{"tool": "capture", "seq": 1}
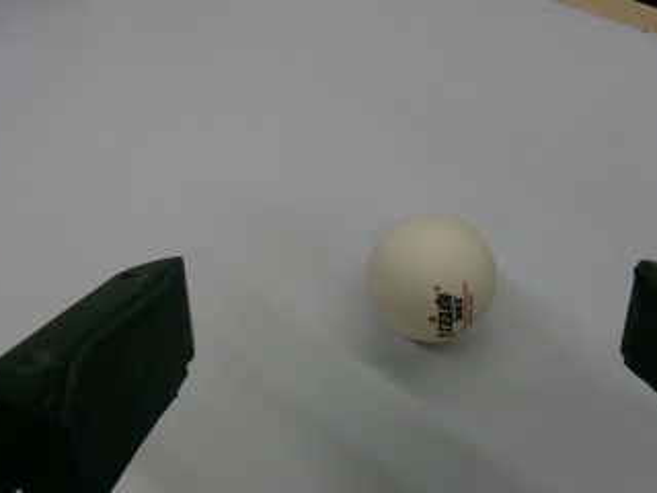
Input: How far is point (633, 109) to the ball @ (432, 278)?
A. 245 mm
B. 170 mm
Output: B
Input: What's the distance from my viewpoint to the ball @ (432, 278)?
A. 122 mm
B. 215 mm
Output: A
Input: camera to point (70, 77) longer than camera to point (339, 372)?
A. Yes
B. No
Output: A
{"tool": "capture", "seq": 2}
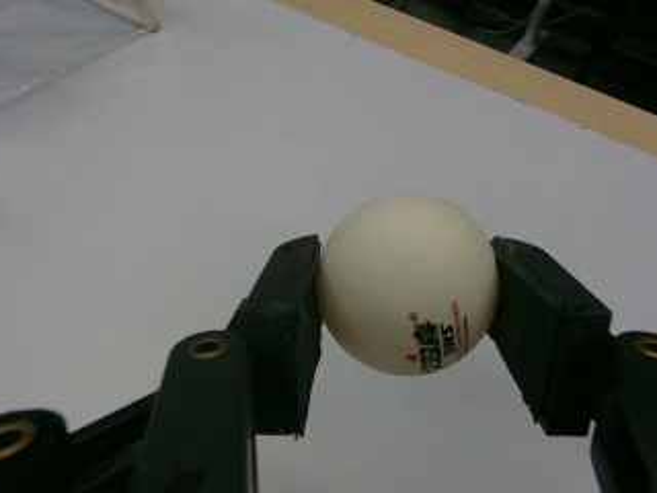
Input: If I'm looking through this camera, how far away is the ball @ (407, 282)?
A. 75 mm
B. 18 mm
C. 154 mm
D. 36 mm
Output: A
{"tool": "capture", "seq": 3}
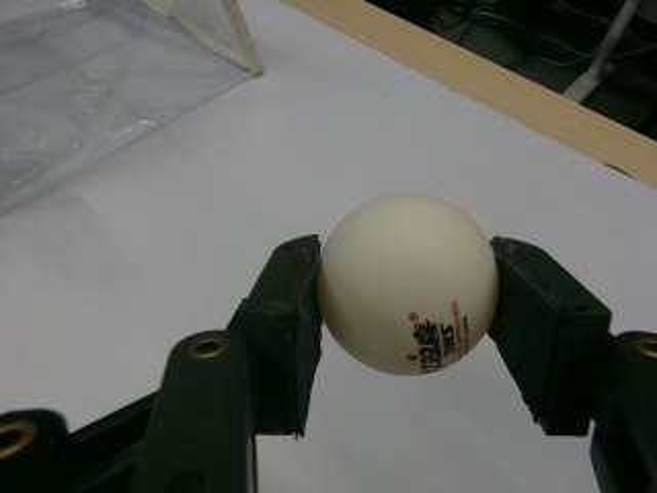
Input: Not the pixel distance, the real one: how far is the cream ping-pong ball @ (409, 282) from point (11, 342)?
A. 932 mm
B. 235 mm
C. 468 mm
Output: B
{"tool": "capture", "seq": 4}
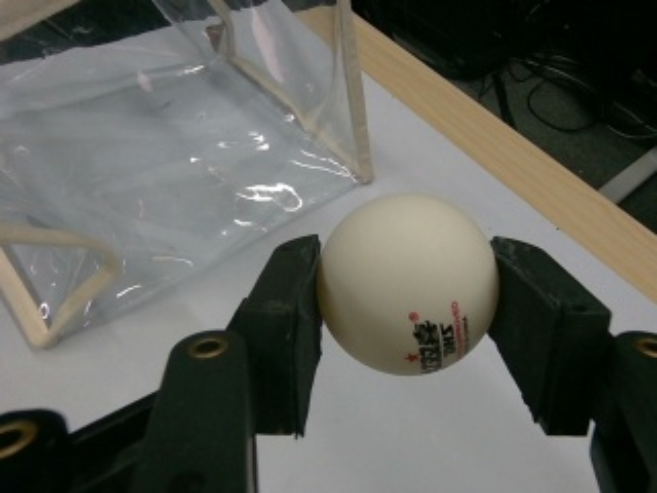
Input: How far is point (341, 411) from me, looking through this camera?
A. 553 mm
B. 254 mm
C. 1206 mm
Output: B
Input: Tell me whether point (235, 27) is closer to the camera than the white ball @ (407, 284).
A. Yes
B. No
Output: B
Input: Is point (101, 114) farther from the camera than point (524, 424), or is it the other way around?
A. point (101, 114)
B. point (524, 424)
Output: A
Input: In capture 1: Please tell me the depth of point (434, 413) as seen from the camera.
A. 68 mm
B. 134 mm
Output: B
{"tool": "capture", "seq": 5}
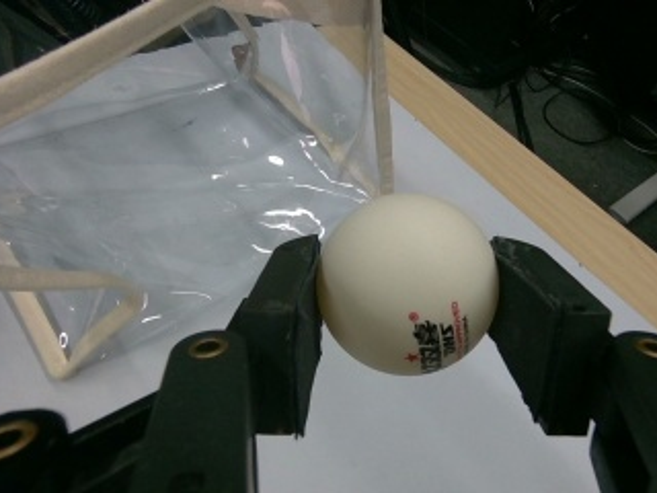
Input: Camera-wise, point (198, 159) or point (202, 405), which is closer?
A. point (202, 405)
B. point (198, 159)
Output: A
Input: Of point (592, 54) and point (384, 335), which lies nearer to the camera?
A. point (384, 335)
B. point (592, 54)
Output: A
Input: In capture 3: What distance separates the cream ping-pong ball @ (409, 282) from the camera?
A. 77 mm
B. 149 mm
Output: A
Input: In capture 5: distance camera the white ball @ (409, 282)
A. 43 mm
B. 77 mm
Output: B
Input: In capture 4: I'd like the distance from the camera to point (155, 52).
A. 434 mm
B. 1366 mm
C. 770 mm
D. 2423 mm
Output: A
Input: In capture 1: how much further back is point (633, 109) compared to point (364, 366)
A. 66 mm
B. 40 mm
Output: A
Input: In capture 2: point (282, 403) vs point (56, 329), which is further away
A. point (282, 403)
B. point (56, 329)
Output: B
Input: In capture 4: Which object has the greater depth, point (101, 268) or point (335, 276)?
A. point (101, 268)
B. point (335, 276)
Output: A
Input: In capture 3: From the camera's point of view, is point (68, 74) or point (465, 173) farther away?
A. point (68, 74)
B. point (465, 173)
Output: A
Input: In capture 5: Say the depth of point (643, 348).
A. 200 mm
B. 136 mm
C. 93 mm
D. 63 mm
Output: D
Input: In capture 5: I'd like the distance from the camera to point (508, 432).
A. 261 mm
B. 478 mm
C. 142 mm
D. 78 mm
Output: A
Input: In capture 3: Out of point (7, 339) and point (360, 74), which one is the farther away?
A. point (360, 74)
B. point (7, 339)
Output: A
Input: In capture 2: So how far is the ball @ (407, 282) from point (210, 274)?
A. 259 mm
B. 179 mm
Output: B
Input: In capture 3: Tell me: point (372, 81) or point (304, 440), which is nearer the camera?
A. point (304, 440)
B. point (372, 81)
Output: A
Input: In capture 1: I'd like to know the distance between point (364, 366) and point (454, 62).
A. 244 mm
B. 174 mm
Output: B
